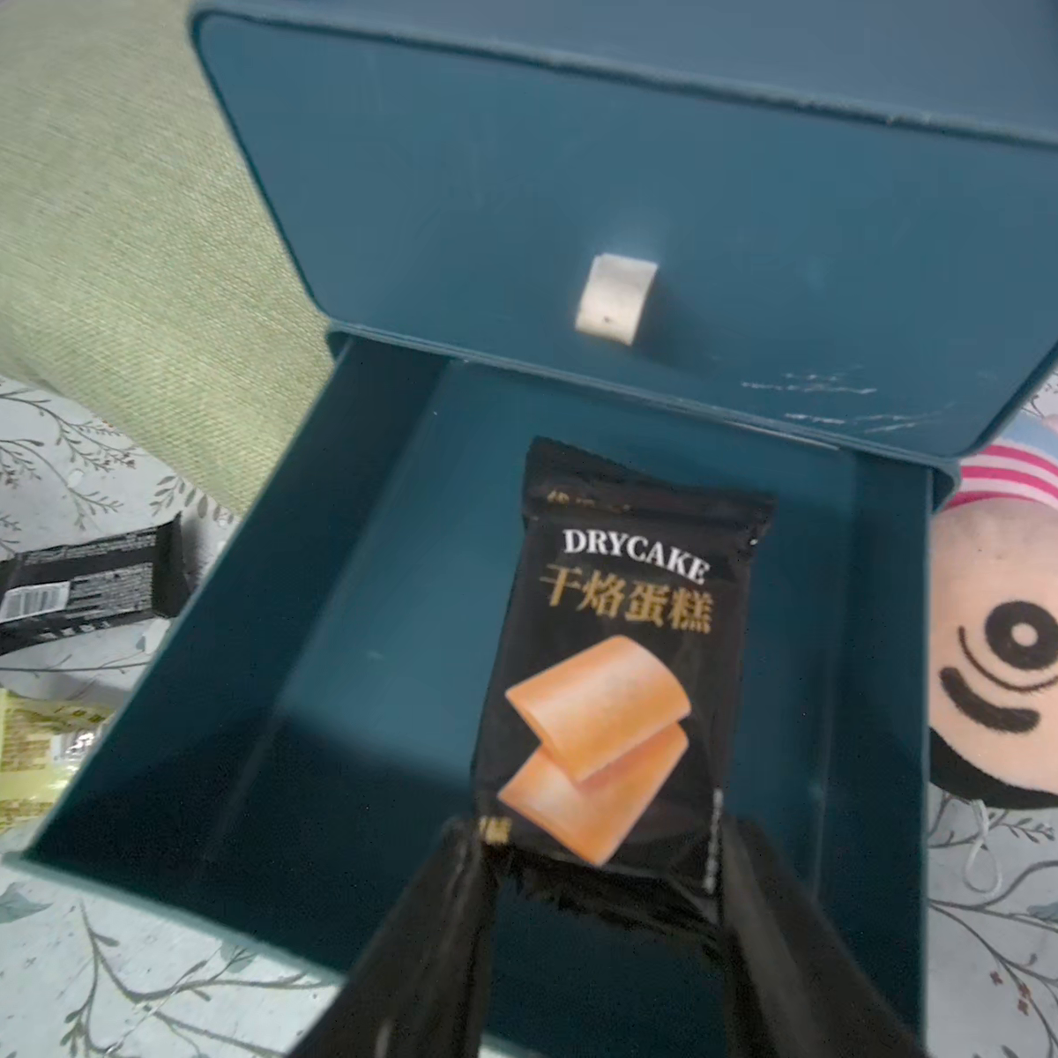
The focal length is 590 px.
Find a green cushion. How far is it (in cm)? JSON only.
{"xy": [13, 211], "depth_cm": 25.2}
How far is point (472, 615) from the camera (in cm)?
21.0
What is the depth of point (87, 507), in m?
0.326
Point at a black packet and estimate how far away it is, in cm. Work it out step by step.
Position in the image: (72, 589)
Opposite edges: (65, 546), (85, 632)
Apparent size = √((85 − 65)² + (632 − 546)²) = 88 px
Physical size ≈ 4.3 cm
Depth = focal length × physical size ÷ apparent size = 590 × 4.3 ÷ 88 = 28.8 cm
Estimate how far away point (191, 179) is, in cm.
25.7
